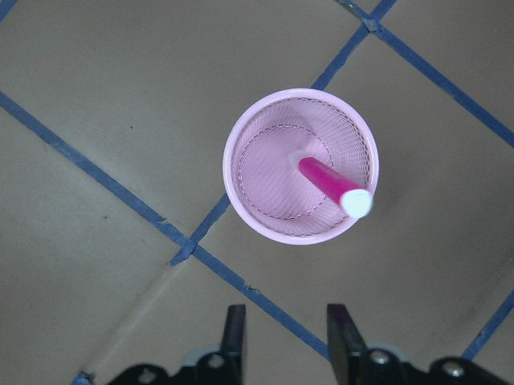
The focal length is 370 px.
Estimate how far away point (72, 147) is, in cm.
31.1
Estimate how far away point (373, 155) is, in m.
0.211
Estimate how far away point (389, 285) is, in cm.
31.7
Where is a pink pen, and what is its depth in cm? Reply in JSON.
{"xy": [354, 198], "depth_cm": 18.6}
